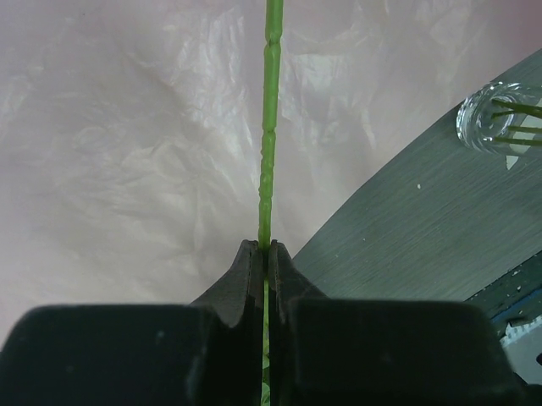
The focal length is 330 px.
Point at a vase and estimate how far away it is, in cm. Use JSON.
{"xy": [500, 120], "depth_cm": 33.1}
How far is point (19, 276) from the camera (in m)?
0.295
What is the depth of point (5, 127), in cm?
25.1
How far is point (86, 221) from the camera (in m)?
0.290
